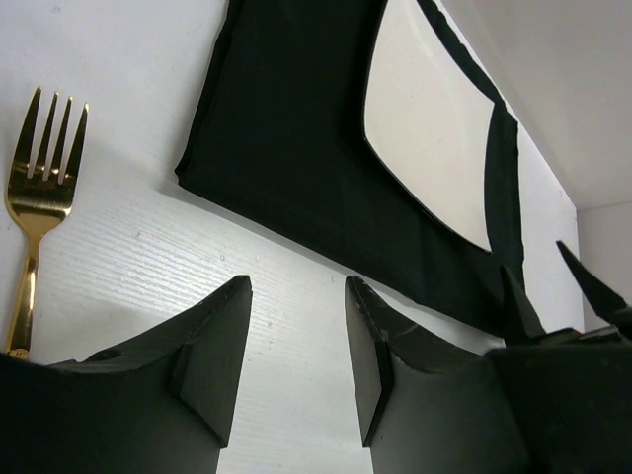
| jaw tip to the black cloth placemat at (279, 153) distance (meters) | 0.118 |
| the fork side relative to gripper (left/right) | left |
| the fork camera depth (meters) | 0.163 |
